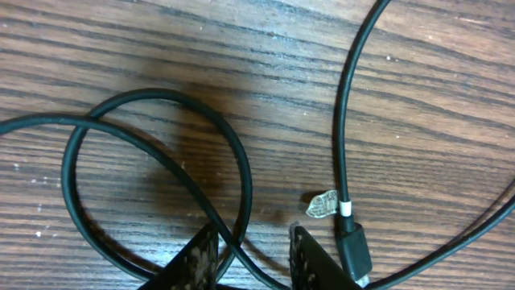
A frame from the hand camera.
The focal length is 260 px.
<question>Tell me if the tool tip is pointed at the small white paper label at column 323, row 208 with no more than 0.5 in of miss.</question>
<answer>no</answer>
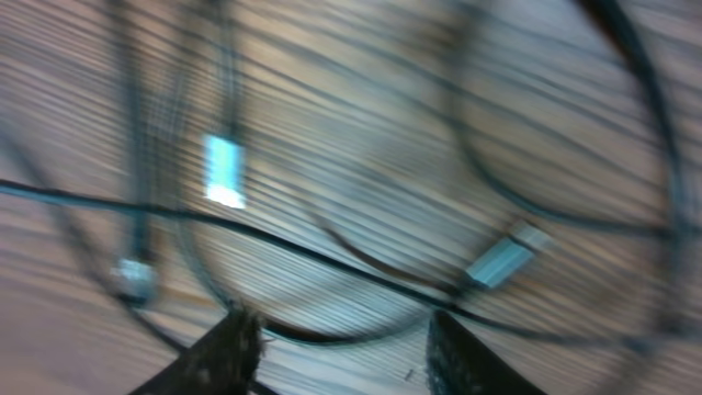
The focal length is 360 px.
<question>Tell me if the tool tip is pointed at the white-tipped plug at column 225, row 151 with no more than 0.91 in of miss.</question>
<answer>no</answer>
